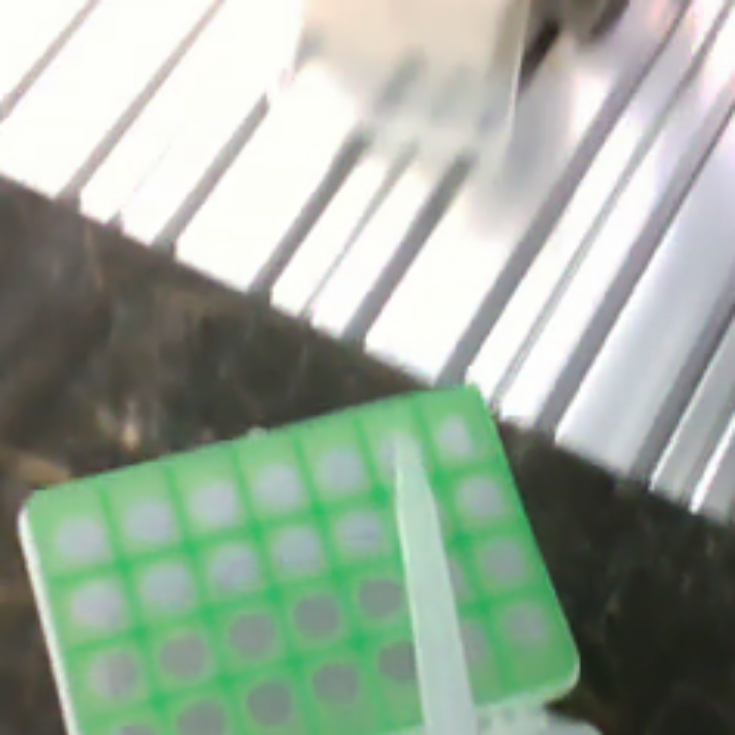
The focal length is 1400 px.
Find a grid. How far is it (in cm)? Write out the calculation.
Position in the image: (209, 556)
Edges: (56, 671), (526, 522)
Size in pixels = √((526 − 56)² + (671 − 522)²) = 493 px
Real size ≈ 12.1 cm
Depth = focal length × real size / size in pixels = 1400 × 12.1 / 493 = 34.4 cm
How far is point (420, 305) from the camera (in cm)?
53.5
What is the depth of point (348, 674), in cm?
34.1
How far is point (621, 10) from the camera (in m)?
0.599
